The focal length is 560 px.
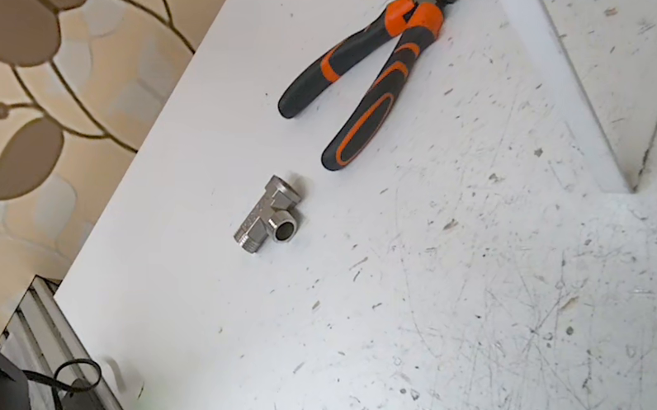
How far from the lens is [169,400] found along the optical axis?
0.390 metres

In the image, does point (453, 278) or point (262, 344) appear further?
point (262, 344)

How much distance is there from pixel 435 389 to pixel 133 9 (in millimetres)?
525

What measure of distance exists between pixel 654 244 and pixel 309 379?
0.179 meters

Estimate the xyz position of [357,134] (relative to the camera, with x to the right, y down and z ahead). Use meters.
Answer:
(0.015, -0.041, 0.388)

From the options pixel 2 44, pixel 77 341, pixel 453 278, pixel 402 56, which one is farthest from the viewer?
pixel 2 44

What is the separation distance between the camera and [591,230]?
11.41 inches

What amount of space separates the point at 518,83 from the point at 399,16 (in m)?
0.102

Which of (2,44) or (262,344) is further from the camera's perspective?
(2,44)

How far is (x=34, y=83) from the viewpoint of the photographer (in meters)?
0.573

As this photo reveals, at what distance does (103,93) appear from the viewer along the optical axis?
24.57 inches

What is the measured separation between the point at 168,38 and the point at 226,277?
14.06 inches

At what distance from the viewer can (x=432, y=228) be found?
0.338 metres

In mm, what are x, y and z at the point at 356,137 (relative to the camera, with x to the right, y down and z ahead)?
(15, -40, 388)

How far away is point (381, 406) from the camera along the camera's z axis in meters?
0.301

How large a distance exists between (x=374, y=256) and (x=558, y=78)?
0.499ft

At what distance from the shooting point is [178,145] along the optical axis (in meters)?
0.550

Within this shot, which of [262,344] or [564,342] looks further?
[262,344]

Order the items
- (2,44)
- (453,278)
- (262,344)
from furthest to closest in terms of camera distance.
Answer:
(2,44), (262,344), (453,278)

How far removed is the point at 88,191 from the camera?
2.098 ft

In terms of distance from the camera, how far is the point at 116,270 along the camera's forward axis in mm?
513

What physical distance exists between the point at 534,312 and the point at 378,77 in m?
0.178

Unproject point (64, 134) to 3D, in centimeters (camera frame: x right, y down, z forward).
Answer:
(-30.5, -7.8, 60.6)
